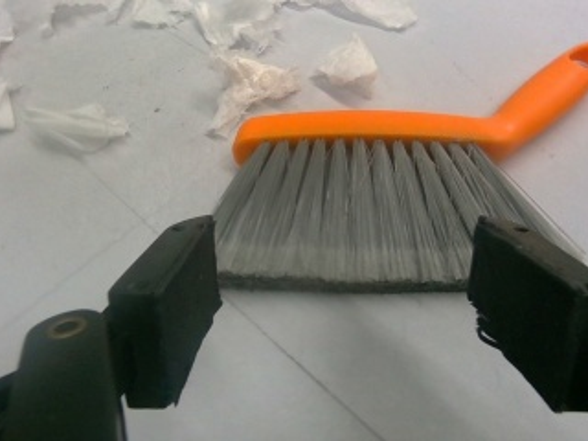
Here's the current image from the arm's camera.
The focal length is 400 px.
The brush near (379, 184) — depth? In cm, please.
About 15.5 centimeters
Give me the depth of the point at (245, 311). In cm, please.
About 14.3 centimeters
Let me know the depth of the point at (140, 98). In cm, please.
About 20.8 centimeters
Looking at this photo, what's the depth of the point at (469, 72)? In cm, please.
About 21.4 centimeters
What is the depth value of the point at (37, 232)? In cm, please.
About 16.4 centimeters
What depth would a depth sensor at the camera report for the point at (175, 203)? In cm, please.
About 17.1 centimeters
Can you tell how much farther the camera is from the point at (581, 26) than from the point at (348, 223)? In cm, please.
About 8.9 centimeters
